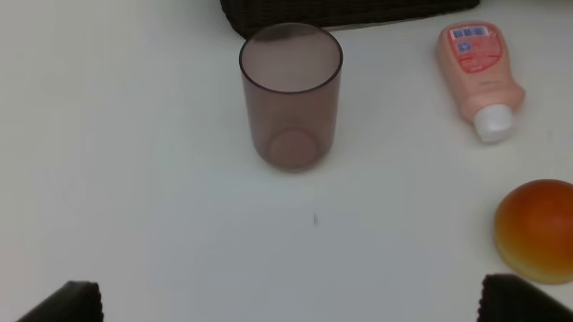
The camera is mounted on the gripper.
[request] The gripper tips — how far from the cup?
A) 5.3 centimeters
B) 11.3 centimeters
C) 24.3 centimeters
[reply] C
[request] Ignoring left-right and up-down, how far ahead of the fingers along the tool axis is the tube?
A) 54.0 centimeters
B) 19.9 centimeters
C) 32.8 centimeters
D) 12.1 centimeters
[reply] C
[request] lateral offset of the tube from the end effector's fingertips.
A) left: 15.5 centimeters
B) right: 15.5 centimeters
[reply] B
[request] I need to center on the peach-like fruit. Shift left or right?
A) left
B) right
[reply] B
[request] Moving forward 10 centimeters along where it's aimed, does the hand stay short of the peach-like fruit?
A) Yes
B) No
[reply] A
